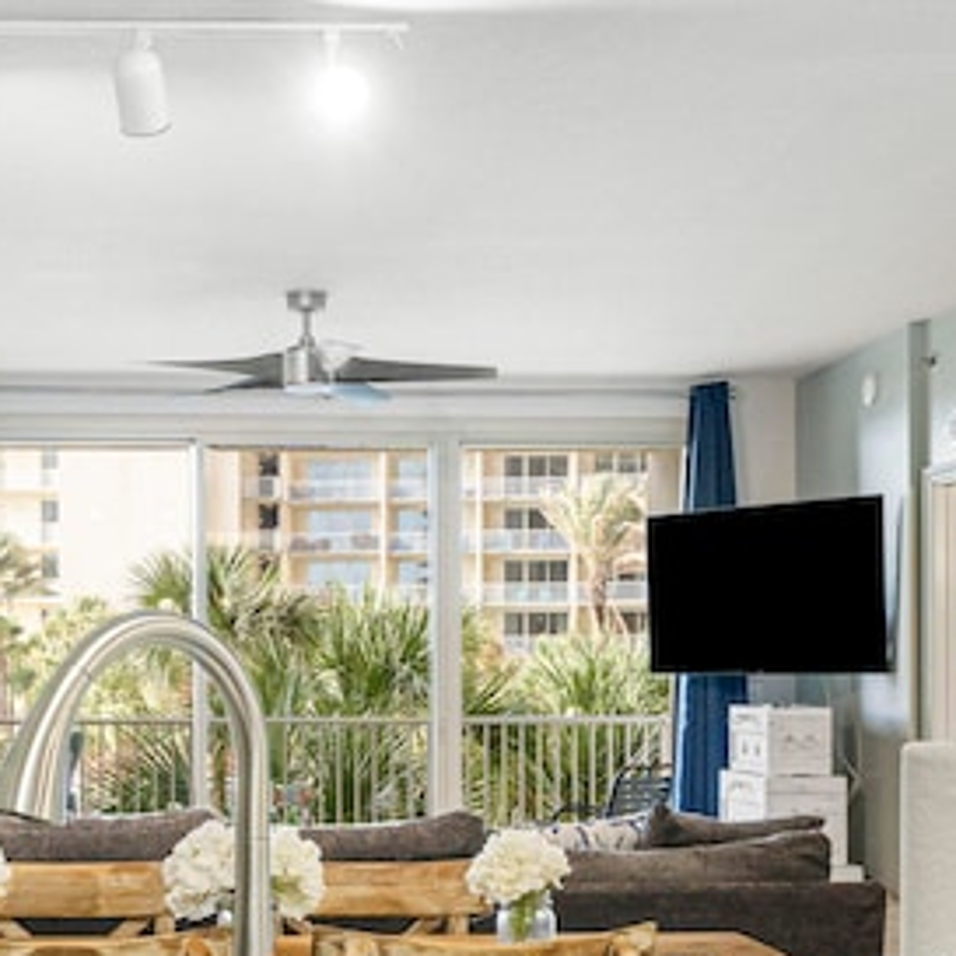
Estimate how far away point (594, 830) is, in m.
5.191
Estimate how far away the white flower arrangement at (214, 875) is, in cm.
235.5
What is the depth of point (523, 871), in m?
2.809
